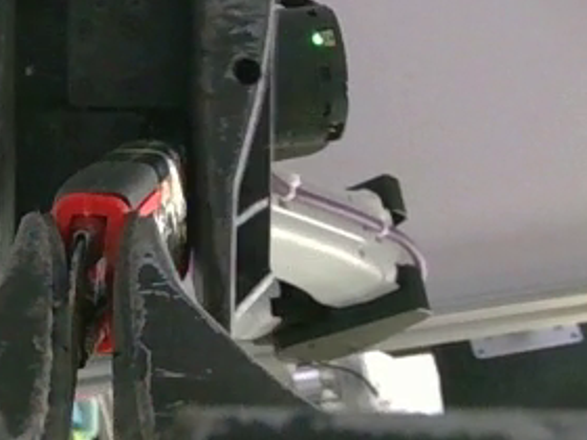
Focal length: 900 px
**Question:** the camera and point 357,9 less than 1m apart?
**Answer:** Yes.

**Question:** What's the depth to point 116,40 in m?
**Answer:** 0.262m.

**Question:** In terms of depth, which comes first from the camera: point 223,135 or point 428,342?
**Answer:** Point 223,135.

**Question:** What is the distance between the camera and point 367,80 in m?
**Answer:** 0.846m.

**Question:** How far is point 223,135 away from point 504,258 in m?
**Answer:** 0.735m.

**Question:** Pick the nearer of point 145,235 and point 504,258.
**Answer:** Point 145,235.

